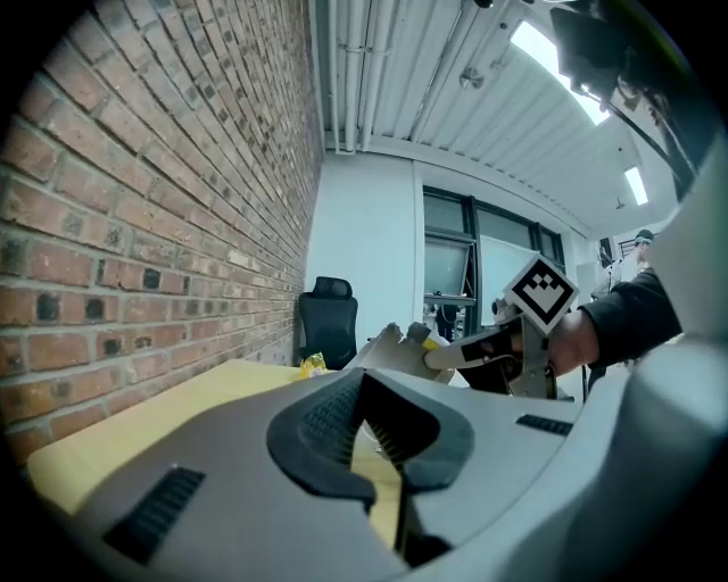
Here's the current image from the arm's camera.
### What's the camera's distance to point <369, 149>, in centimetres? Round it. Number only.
165

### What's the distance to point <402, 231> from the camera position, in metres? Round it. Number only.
1.69

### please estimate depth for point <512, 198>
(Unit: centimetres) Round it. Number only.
199

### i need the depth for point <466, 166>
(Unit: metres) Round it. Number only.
1.79

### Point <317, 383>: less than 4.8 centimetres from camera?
No

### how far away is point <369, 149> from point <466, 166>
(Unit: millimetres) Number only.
1316

